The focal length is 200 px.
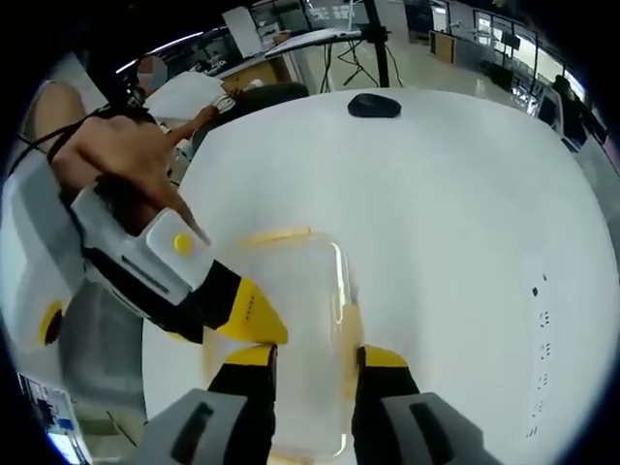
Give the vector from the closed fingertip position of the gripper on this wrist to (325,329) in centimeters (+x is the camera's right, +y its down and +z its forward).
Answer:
(0.3, 2.6, 6.2)

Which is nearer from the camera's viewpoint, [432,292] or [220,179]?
[432,292]

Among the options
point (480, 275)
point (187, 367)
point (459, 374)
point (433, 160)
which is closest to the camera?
point (459, 374)

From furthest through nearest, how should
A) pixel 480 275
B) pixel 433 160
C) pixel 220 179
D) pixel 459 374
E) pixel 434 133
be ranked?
pixel 220 179 > pixel 434 133 > pixel 433 160 > pixel 480 275 > pixel 459 374

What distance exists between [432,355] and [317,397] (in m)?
0.119

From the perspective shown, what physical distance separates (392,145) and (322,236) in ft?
0.612

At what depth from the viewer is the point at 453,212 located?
0.202 m

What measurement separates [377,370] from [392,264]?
0.441ft

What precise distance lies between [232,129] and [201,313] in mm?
504

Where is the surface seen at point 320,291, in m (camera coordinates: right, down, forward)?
(0.009, 0.045, 0.207)

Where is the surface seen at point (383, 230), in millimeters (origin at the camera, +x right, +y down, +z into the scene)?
(80, -19, 217)

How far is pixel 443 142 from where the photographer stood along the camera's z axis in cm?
25.1

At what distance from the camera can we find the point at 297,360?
0.596ft

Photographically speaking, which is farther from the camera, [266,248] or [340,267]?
[266,248]

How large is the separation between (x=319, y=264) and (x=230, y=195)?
0.643ft

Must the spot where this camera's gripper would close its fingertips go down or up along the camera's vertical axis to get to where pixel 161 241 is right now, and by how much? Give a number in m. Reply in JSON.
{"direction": "up", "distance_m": 0.057}

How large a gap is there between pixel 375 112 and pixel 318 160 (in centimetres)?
15.6

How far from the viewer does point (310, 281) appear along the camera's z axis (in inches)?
8.43

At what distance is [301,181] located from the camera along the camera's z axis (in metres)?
0.277

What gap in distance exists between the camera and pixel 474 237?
7.23 inches

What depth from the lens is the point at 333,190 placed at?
25.6cm

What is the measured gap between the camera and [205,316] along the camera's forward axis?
0.075m

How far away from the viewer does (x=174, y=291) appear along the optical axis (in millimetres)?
66

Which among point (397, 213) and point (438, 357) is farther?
point (397, 213)

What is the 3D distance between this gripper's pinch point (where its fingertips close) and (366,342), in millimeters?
72

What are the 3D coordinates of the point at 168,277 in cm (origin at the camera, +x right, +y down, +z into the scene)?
(-5.4, 1.2, 6.3)

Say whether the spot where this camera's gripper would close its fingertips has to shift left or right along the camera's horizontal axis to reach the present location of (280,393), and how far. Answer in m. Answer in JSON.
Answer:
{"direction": "left", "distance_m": 0.043}
